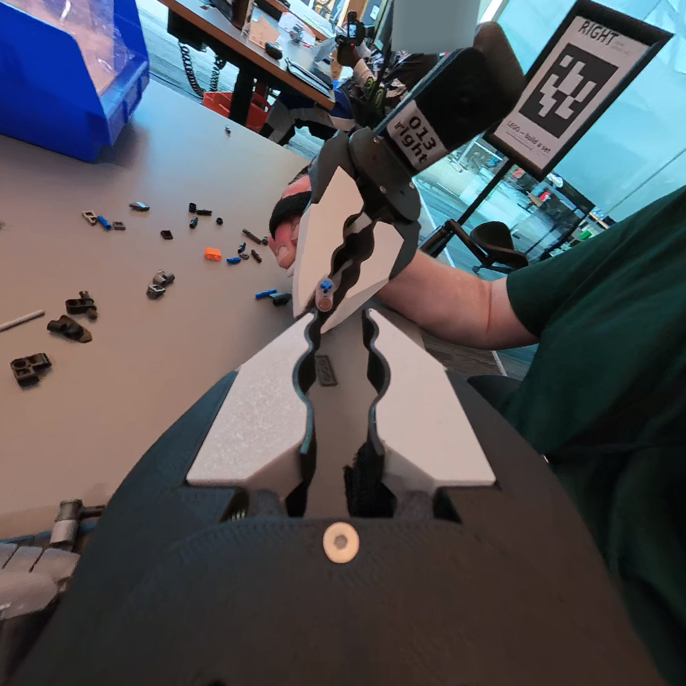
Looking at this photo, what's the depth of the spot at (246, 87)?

127.1 cm

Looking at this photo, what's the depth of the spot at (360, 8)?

271.0 cm

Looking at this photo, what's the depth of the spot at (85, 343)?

19.2 cm

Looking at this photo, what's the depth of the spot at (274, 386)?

8.8 cm

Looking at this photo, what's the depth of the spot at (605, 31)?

66.8 cm

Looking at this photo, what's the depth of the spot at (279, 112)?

156.4 cm

